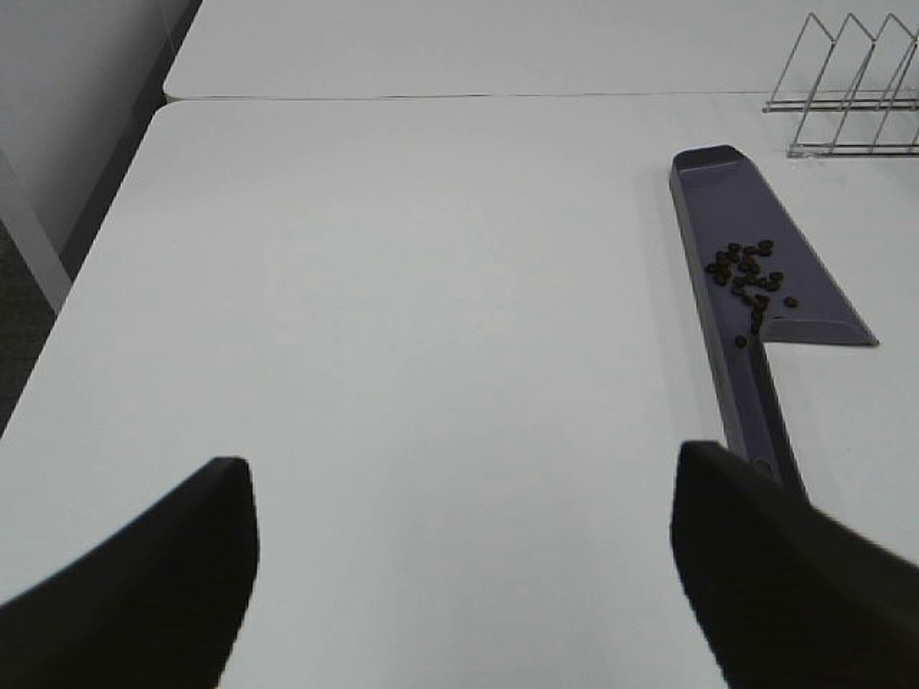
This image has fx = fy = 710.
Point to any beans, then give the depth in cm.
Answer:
column 747, row 277, 47.8 cm
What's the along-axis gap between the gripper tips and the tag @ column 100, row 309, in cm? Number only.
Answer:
Not found.
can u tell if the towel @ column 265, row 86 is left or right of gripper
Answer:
Towel not visible.
